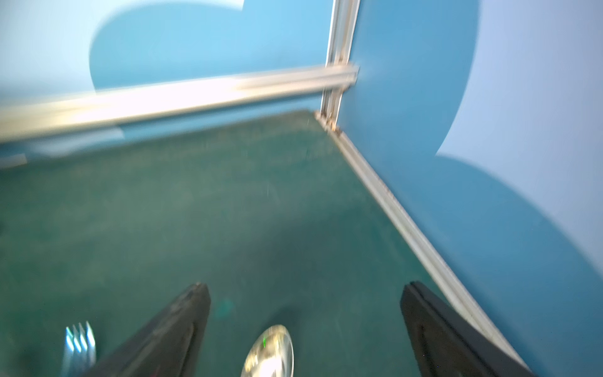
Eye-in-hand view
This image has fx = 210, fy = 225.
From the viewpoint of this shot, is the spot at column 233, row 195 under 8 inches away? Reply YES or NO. NO
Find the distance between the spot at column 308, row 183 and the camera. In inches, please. Roughly 13.9 inches.
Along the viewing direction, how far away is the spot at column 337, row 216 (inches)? 12.4 inches.
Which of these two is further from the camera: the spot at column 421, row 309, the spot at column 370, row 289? The spot at column 370, row 289 is further.
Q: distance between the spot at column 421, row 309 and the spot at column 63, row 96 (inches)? My estimate is 19.0 inches.
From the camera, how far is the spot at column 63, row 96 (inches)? About 12.1 inches.
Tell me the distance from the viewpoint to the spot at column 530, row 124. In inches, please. I'd say 7.3 inches.
